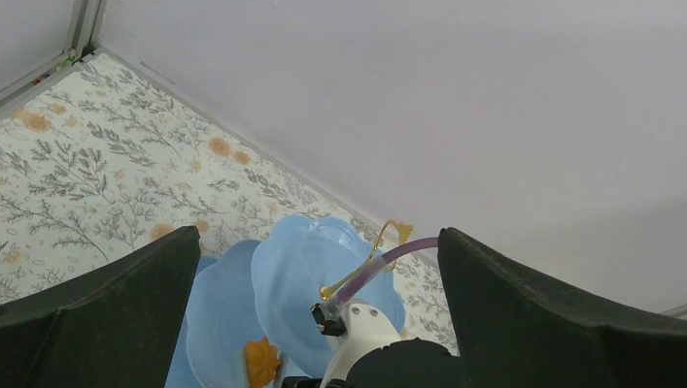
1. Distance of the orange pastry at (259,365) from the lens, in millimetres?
358 mm.
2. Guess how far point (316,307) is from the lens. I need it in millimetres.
305 mm.
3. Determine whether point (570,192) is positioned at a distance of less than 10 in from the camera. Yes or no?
No.
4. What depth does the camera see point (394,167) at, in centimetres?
74.0 cm.
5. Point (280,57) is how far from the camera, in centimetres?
63.5 cm.
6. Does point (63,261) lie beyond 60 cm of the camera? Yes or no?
No.
